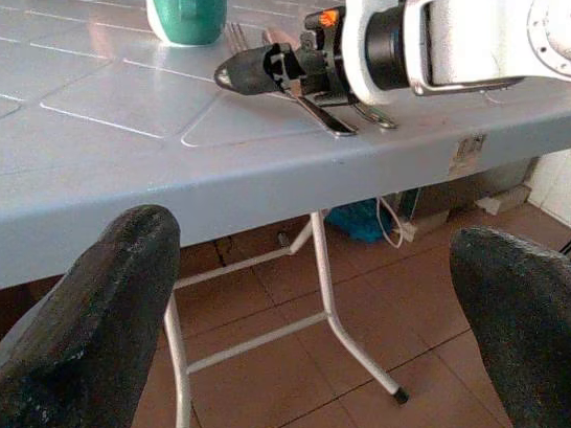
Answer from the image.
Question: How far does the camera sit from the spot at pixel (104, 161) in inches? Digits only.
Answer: 8.8

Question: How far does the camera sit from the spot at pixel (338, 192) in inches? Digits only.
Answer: 10.5

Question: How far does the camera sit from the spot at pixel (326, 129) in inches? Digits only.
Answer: 10.9

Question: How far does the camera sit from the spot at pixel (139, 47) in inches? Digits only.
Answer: 15.9

